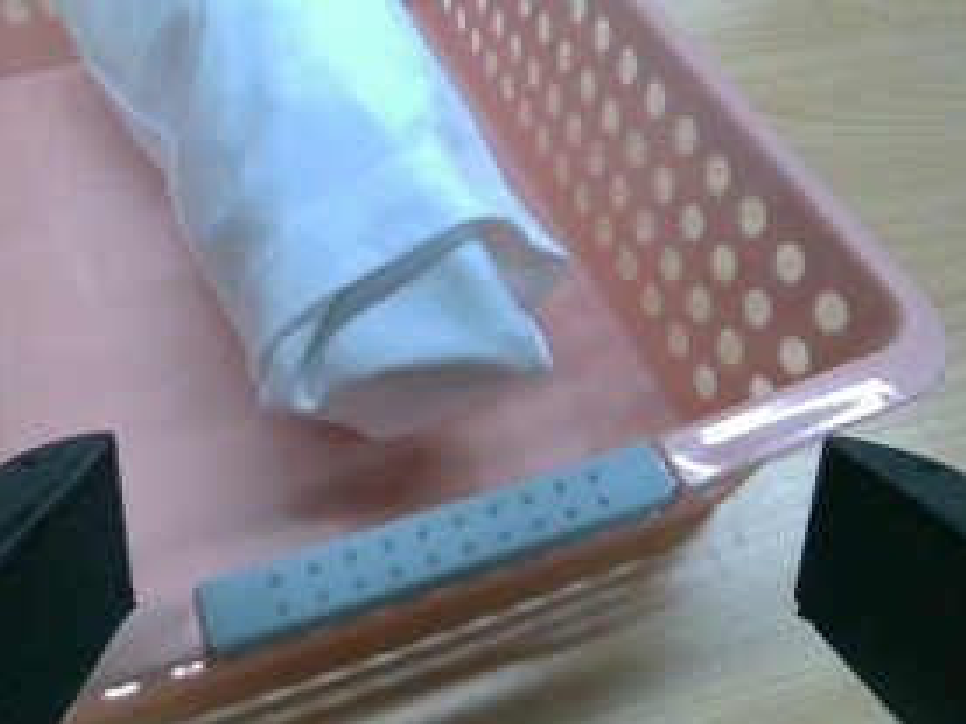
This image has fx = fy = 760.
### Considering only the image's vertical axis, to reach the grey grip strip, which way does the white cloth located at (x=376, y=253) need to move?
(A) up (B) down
(B) down

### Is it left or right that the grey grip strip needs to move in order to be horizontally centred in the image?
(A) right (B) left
(A) right

